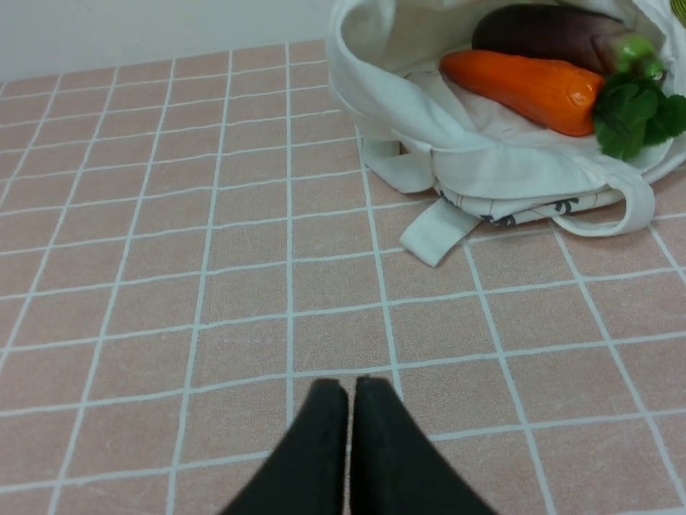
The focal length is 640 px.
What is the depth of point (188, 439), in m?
0.272
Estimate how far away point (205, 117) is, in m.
0.477
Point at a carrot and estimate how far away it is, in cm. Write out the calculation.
Location: (544, 88)
Edge pixels: (512, 109), (532, 58)
Size in pixels = √((532 - 512)² + (109 - 58)²) = 55 px
Real size ≈ 3.3 cm
Distance from the camera = focal length · real size / size in pixels = 640 · 3.3 / 55 = 38.4 cm
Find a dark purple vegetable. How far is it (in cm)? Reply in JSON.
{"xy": [564, 33], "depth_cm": 39.1}
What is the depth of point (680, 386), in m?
0.266
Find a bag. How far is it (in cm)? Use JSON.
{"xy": [516, 174], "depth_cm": 30.9}
